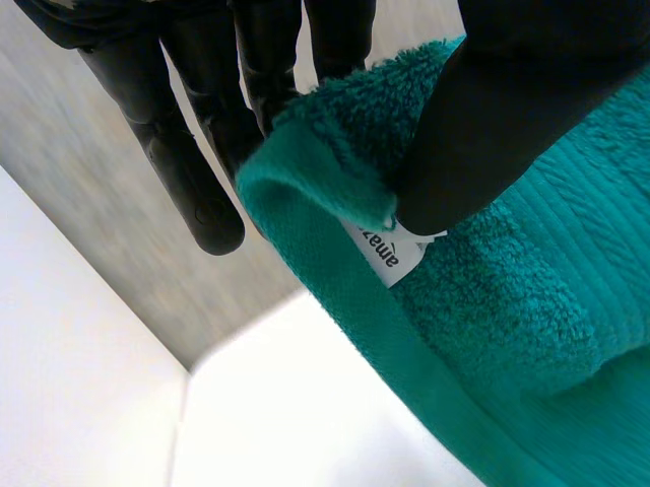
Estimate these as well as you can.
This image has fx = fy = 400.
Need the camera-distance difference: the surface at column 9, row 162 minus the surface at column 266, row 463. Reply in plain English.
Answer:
Taking the surface at column 266, row 463 as the reference, the surface at column 9, row 162 is farther away by 0.146 m.
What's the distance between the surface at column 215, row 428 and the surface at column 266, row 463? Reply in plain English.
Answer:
Going straight from the surface at column 215, row 428 to the surface at column 266, row 463 covers 0.131 m.
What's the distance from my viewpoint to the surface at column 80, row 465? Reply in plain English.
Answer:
The surface at column 80, row 465 sits 0.410 m from the camera.
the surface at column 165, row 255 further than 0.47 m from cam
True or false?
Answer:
true
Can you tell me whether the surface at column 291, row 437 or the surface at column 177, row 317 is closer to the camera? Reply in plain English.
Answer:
When the surface at column 291, row 437 and the surface at column 177, row 317 are compared by distance to the camera, the closer is the surface at column 291, row 437.
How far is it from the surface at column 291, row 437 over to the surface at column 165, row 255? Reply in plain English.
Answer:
The distance separating the surface at column 291, row 437 and the surface at column 165, row 255 is roughly 0.391 m.
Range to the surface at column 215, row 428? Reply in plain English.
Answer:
The camera sees the surface at column 215, row 428 at a depth of 0.553 m.
